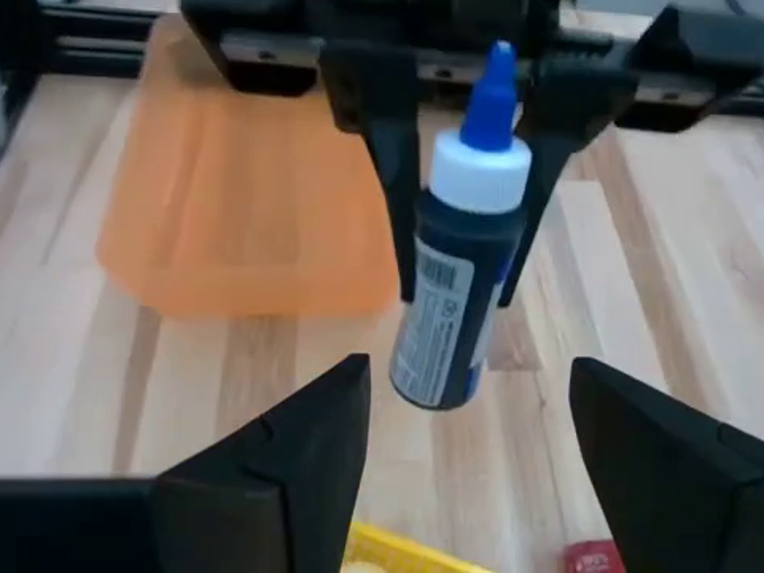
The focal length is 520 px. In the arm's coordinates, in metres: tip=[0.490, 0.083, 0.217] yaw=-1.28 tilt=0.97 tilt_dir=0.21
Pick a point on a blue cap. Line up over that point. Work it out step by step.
Blue cap: at (484, 134)
Spot straight below the gripper: (393, 543)
Offset right in the image: about 0.004 m
Offset up in the image: about 0.066 m
Image right, in the arm's axes = (cos(yaw), sin(yaw)) = (cos(-1.28), sin(-1.28)) = (0.287, -0.958)
Image up, in the arm's axes = (-sin(yaw), cos(yaw)) = (0.958, 0.287)
Move = offset right * image right + offset up * image up = 0.004 * (0.287, -0.958) + 0.066 * (0.958, 0.287) = (0.064, 0.015) m
Target = tip + move = (0.490, 0.083) + (0.064, 0.015) = (0.554, 0.098) m
Distance to move = sqrt(0.064^2 + 0.015^2) = 0.066 m
Lined up before the move (within 0.02 m)? 0.066 >= 0.02, so no
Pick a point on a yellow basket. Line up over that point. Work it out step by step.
Yellow basket: at (379, 548)
Spot straight below the gripper: (393, 543)
Offset right in the image: about -0.010 m
Offset up in the image: about -0.010 m
Image right, in the arm's axes = (cos(yaw), sin(yaw)) = (cos(-1.28), sin(-1.28)) = (0.287, -0.958)
Image up, in the arm's axes = (-sin(yaw), cos(yaw)) = (0.958, 0.287)
Move = offset right * image right + offset up * image up = -0.010 * (0.287, -0.958) + (-0.010) * (0.958, 0.287) = (-0.012, 0.007) m
Target = tip + move = (0.490, 0.083) + (-0.012, 0.007) = (0.478, 0.090) m
Distance to move = sqrt((-0.012)^2 + 0.007^2) = 0.014 m
Lined up before the move (within 0.02 m)? 0.014 < 0.02, so yes
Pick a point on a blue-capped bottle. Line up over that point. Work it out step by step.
Blue-capped bottle: at (471, 217)
Spot straight below the gripper: (393, 543)
Offset right in the image: about 0.003 m
Offset up in the image: about 0.052 m
Image right, in the arm's axes = (cos(yaw), sin(yaw)) = (cos(-1.28), sin(-1.28)) = (0.287, -0.958)
Image up, in the arm's axes = (-sin(yaw), cos(yaw)) = (0.958, 0.287)
Move = offset right * image right + offset up * image up = 0.003 * (0.287, -0.958) + 0.052 * (0.958, 0.287) = (0.051, 0.012) m
Target = tip + move = (0.490, 0.083) + (0.051, 0.012) = (0.541, 0.095) m
Distance to move = sqrt(0.051^2 + 0.012^2) = 0.052 m
Lined up before the move (within 0.02 m)? 0.052 >= 0.02, so no
